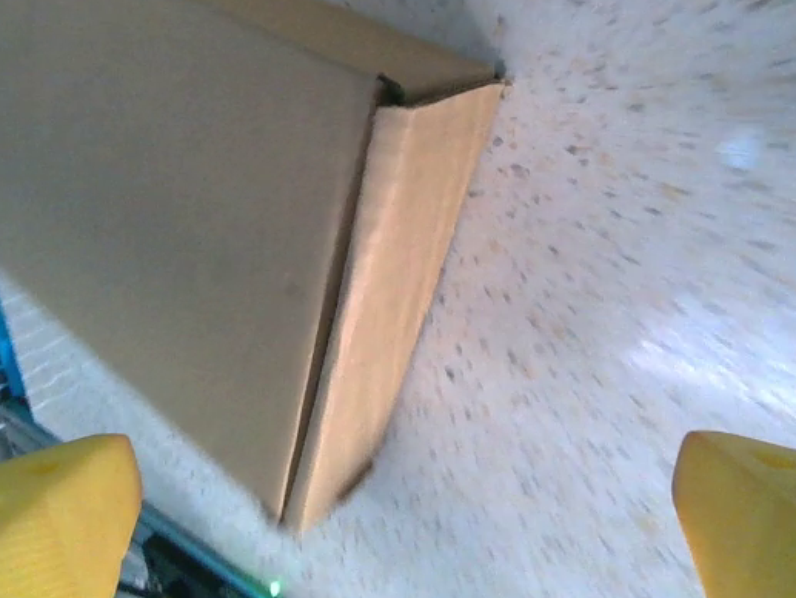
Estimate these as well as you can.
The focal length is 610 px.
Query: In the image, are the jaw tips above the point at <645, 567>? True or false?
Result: True.
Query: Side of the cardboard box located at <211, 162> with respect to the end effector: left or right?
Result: Left.
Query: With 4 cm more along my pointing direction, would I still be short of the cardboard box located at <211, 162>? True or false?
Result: True.
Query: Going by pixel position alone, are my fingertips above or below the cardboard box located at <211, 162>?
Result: Below.
